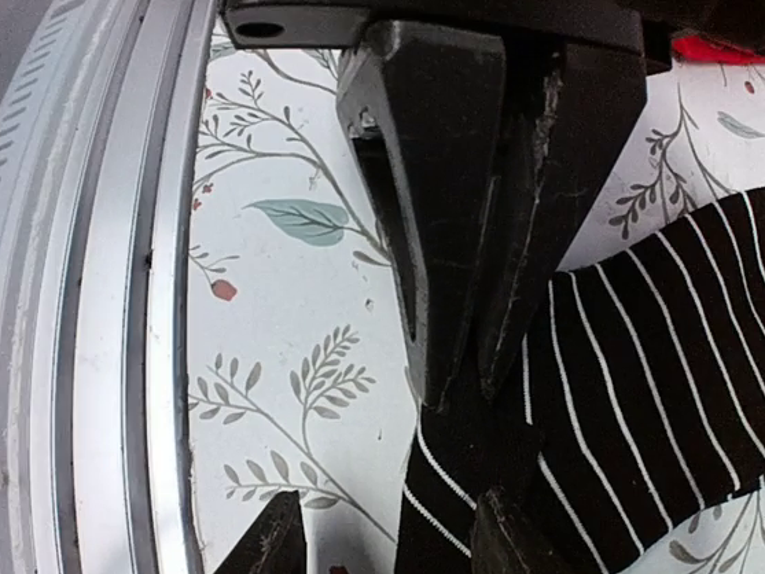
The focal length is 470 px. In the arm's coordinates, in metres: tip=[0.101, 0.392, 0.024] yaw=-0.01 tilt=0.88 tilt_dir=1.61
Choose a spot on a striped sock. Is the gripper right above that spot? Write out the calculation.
Striped sock: pixel (669, 381)
Going straight down, the gripper lands at: (392, 506)
Gap right in the image ≈ 0.076 m
Gap up in the image ≈ 0.025 m
Image right, in the arm's axes = (cos(yaw), sin(yaw)) = (cos(-0.01), sin(-0.01)) = (1.000, -0.010)
Image up, in the arm's axes = (-sin(yaw), cos(yaw)) = (0.010, 1.000)
Move = gap right × image right + gap up × image up = 0.076 × (1.000, -0.010) + 0.025 × (0.010, 1.000) = (0.076, 0.024) m
New position = tip + move = (0.101, 0.392) + (0.076, 0.024) = (0.177, 0.416) m
Length of the move = √(0.076² + 0.024²) = 0.080 m
Lined up (within 0.02 m)? 0.080 ≥ 0.02, so no
